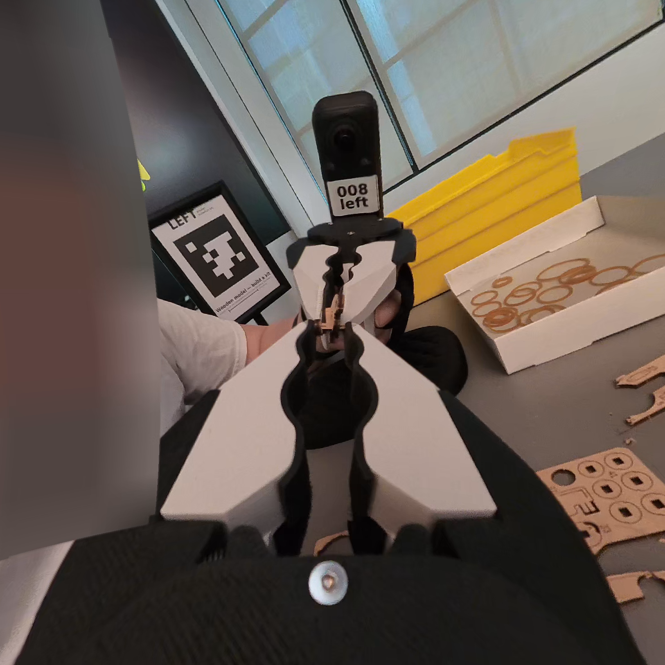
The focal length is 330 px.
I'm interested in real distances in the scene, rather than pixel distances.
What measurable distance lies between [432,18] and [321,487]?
9.702ft

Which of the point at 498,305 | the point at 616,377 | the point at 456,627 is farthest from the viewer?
the point at 498,305

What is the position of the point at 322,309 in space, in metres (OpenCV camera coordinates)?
(-0.005, -0.010, 0.157)

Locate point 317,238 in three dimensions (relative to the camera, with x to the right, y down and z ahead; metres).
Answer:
(-0.011, -0.069, 0.250)

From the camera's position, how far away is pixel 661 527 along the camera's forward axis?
122 millimetres

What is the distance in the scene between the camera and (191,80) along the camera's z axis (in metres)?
1.215

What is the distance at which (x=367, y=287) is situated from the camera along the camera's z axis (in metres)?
0.176

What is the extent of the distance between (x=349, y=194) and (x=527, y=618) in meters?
0.268

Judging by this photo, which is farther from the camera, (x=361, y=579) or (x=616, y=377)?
(x=616, y=377)

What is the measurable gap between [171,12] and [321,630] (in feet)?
10.682

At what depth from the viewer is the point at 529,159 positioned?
0.353 meters

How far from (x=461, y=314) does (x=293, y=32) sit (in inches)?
113.91

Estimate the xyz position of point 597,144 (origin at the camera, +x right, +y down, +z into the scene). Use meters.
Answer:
(1.720, -1.210, 2.216)

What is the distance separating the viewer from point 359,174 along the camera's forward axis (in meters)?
0.255

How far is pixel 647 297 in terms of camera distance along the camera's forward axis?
0.210 meters

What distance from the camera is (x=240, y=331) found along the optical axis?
495 mm

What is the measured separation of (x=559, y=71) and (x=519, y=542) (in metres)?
3.066

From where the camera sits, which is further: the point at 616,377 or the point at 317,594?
the point at 616,377

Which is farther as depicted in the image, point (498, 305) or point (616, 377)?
point (498, 305)

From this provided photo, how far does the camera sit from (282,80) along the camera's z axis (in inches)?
99.39

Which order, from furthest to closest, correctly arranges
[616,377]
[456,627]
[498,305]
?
[498,305]
[616,377]
[456,627]

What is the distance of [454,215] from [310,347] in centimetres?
33.0

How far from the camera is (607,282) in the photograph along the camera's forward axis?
0.897 feet
